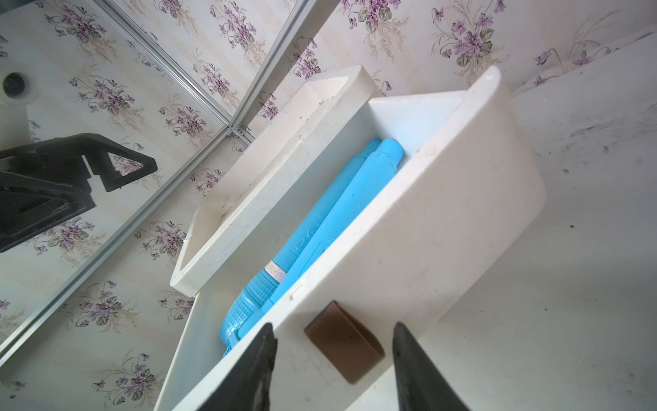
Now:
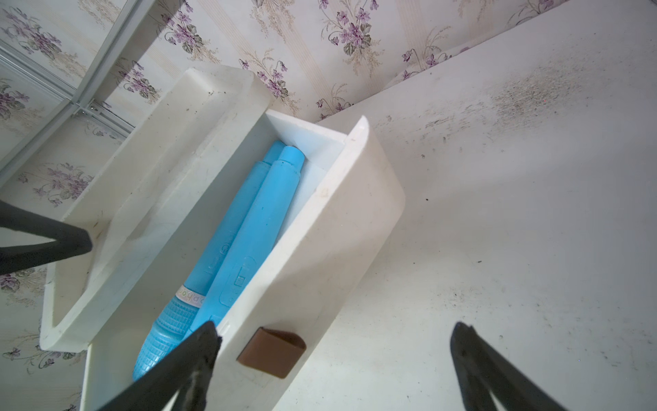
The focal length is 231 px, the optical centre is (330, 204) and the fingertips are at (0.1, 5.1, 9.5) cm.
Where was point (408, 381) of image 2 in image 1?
out of view
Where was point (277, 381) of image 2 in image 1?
[344, 385]
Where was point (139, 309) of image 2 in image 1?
[234, 275]
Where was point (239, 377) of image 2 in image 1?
[304, 355]
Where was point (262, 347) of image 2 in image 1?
[333, 328]
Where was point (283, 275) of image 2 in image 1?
[367, 242]
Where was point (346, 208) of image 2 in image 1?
[456, 177]
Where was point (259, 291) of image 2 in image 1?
[339, 255]
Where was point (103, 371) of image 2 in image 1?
[200, 323]
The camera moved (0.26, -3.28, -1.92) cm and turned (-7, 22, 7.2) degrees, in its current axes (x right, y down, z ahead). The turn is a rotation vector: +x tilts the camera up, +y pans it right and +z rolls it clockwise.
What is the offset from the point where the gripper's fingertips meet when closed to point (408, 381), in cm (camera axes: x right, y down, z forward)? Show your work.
Match in image 1: out of view, so can't triangulate
Estimated depth ≈ 25.0 cm
Right of the camera ≈ 8.4 cm
Down from the camera ≈ 17.9 cm
From the fingertips = (right, down, depth) - fingertips = (8.4, 17.9, 25.0) - (0.1, 5.1, 9.5) = (8.3, 12.8, 15.5) cm
Between the fingers? no
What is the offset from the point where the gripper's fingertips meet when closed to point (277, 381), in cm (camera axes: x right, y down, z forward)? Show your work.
Match in image 1: (344, 385)
Lens distortion: small
With the camera's turn undone = (344, 385) rotated by (7, -22, -7.2) degrees = (276, 350)
Parallax in y = 350 - 381 = -31 px
Pixels from centre = 350 - 204 = 146 px
Depth = (focal length × move down - pixels from centre × move ahead) / parallax = (231 × (-3.28) - 146 × (-1.92)) / (-31) = (-757.68 - (-280.32)) / (-31) = -477.36 / (-31) = 15.4 cm
Right of the camera ≈ -3.6 cm
Down from the camera ≈ 11.1 cm
From the fingertips = (right, down, depth) - fingertips = (-3.6, 11.1, 15.4) - (0.1, 5.1, 9.5) = (-3.7, 6.0, 5.9) cm
Between the fingers? no
